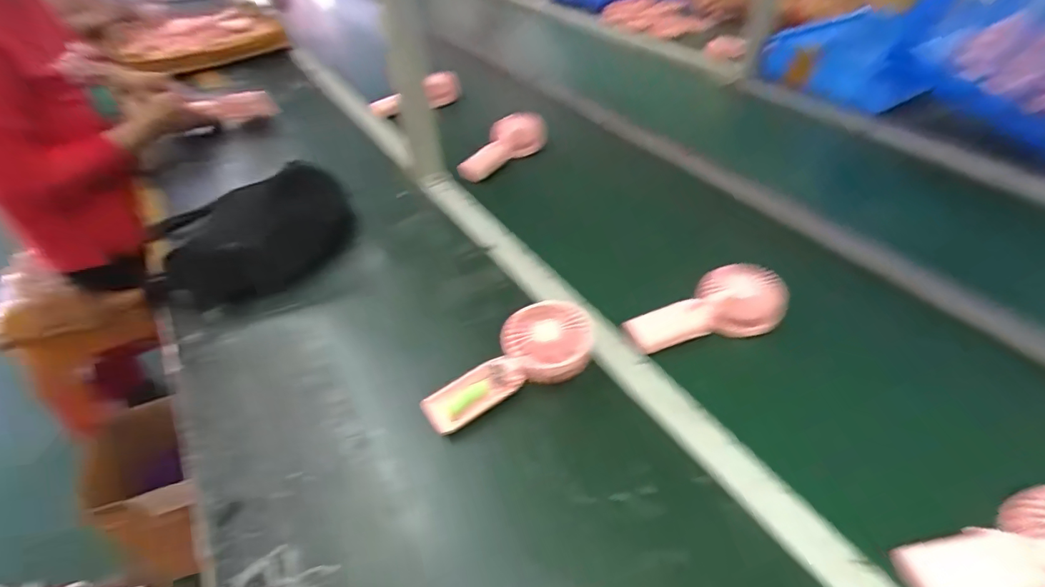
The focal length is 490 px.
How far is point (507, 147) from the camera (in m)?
0.830
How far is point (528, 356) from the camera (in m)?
0.486
